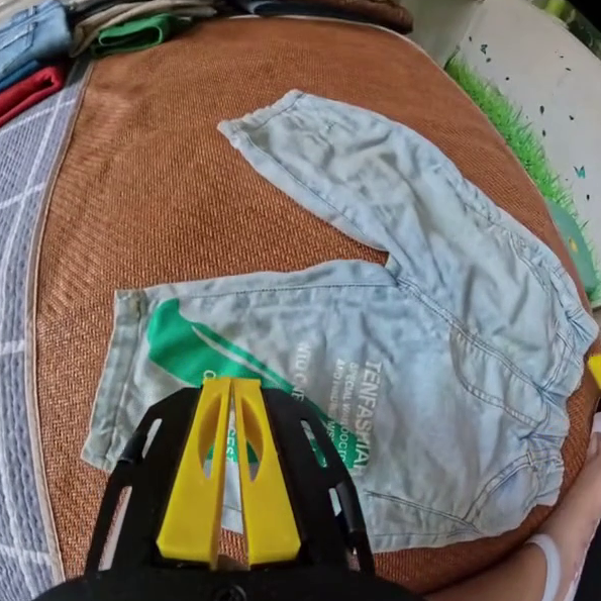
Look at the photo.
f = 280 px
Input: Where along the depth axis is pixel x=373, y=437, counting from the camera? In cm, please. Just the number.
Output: 26.9
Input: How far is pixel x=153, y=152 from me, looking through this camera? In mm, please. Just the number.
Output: 377
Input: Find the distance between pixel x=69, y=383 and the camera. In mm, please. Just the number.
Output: 238
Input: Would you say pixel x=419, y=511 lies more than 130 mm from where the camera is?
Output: Yes.
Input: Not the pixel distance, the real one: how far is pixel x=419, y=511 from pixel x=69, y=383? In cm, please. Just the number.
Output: 42.6
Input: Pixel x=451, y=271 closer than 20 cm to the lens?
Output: No.
